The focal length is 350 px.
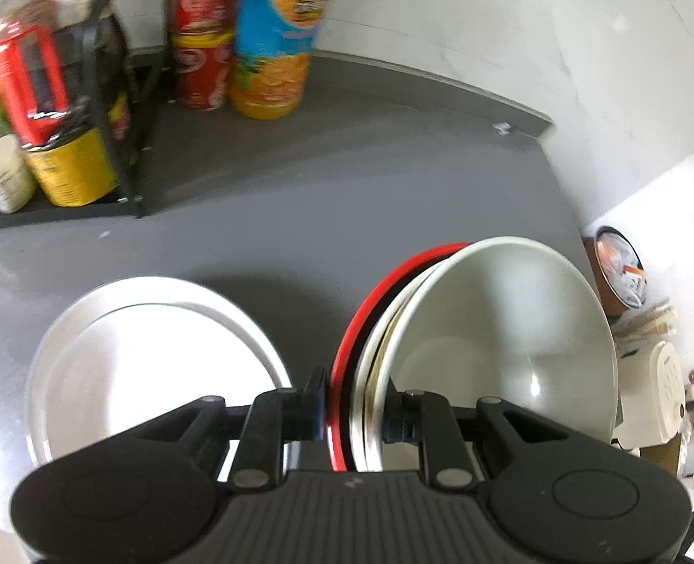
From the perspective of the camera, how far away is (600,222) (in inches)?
35.88

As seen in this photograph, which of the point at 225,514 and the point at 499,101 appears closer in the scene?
the point at 225,514

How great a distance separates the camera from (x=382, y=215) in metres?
0.360

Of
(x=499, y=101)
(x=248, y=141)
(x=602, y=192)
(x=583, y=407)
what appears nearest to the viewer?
(x=583, y=407)

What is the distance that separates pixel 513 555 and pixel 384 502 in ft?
0.084

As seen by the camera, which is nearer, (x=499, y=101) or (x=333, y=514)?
(x=333, y=514)

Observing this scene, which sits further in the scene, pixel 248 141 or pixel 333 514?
pixel 248 141

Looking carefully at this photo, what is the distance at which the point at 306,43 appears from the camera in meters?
0.280

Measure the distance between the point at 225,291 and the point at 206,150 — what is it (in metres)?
0.160

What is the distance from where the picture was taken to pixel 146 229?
28.2 cm

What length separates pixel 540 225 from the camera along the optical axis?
44.3cm

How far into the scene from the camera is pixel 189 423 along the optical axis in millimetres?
81

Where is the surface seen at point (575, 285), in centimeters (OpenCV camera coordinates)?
(11.9, 0.1, 15.4)

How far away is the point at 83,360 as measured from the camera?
0.696 ft

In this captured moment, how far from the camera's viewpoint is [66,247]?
0.820 ft

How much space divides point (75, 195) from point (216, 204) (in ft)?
0.456

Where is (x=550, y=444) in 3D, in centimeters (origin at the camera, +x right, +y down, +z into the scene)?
(4.8, 3.8, 6.5)

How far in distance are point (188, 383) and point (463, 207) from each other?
35.1cm

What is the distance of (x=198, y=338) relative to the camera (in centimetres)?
24.5

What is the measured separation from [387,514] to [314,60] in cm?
45.2

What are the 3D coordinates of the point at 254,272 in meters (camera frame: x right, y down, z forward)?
(-0.081, -0.009, 0.298)

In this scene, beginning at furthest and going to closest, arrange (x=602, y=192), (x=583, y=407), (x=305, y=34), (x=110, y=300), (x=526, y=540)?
(x=602, y=192)
(x=305, y=34)
(x=110, y=300)
(x=583, y=407)
(x=526, y=540)

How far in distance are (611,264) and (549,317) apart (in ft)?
2.485
